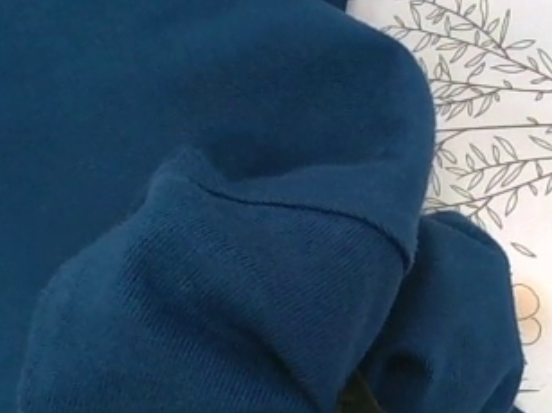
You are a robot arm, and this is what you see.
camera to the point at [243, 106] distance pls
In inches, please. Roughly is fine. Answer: 7
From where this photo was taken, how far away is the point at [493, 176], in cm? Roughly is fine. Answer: 19
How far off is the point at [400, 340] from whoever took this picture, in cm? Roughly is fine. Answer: 14
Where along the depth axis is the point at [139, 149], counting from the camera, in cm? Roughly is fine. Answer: 19
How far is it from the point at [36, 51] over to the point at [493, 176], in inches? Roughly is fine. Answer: 5
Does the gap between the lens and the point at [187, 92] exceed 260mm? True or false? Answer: false
